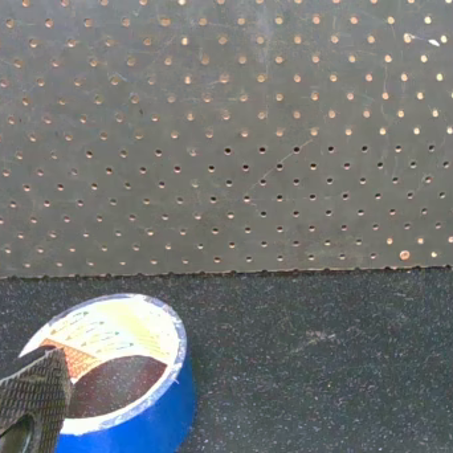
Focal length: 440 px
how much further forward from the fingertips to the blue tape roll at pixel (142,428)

6.1 cm

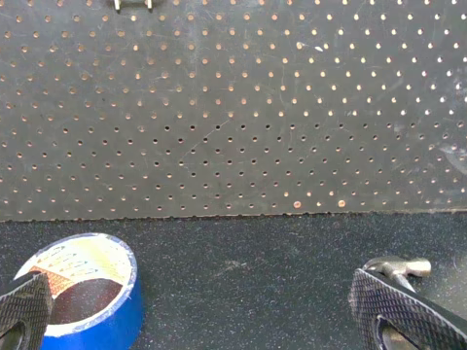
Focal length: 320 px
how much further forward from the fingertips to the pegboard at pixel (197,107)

23.9 cm

